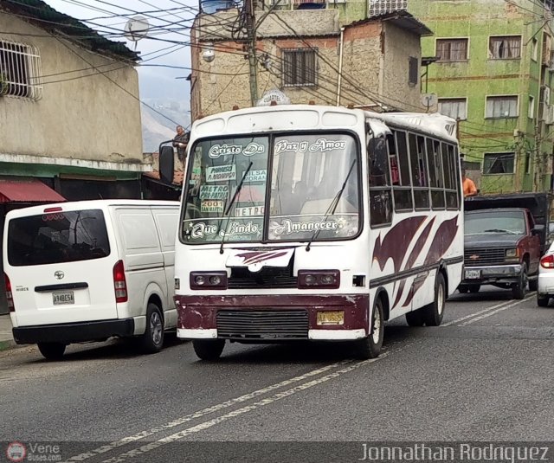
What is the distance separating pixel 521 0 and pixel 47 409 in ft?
158

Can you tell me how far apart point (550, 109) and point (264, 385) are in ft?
176

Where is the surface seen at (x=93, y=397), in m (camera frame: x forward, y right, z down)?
(8.81, -1.79, 1.63)

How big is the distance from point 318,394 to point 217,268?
2.36m

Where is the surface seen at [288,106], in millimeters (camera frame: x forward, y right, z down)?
(10594, 138, -1468)

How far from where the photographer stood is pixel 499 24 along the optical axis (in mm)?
51469

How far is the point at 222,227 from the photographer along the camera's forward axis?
10391mm

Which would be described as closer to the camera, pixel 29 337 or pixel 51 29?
pixel 29 337

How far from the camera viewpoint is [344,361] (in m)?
10.5

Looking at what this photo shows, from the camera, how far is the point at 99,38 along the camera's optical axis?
2231cm

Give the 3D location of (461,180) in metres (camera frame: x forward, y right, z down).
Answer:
(15.98, 3.28, -0.91)

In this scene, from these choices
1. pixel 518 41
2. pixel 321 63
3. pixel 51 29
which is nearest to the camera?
pixel 51 29

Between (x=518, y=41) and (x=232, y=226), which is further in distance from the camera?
(x=518, y=41)

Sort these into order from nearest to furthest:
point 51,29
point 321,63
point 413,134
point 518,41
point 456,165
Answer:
point 413,134 → point 456,165 → point 51,29 → point 321,63 → point 518,41

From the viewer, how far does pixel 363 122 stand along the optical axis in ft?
33.8

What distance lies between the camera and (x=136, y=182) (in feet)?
82.0

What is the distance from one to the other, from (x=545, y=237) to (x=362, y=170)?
1331cm

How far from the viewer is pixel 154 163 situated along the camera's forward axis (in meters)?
34.7

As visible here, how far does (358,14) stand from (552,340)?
35.4 meters

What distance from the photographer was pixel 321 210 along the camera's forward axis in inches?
398

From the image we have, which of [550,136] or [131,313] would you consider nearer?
[131,313]

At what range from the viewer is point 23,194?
1877cm

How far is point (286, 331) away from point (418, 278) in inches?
139
